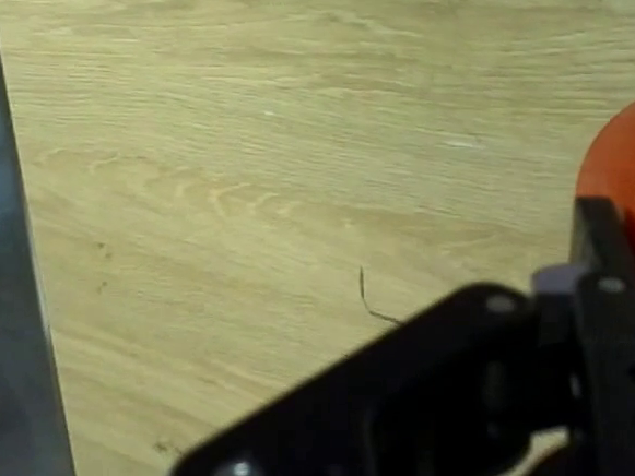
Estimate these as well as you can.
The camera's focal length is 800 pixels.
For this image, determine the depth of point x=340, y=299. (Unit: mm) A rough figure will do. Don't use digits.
four hundred sixty-three millimetres
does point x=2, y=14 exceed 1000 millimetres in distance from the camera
nope
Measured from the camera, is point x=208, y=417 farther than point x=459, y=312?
yep
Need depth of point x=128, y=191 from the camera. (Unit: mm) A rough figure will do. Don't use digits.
five hundred forty-five millimetres
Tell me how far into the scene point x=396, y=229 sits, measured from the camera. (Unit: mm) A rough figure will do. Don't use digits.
four hundred twenty-one millimetres
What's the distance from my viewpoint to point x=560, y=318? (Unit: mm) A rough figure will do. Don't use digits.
one hundred twenty-three millimetres
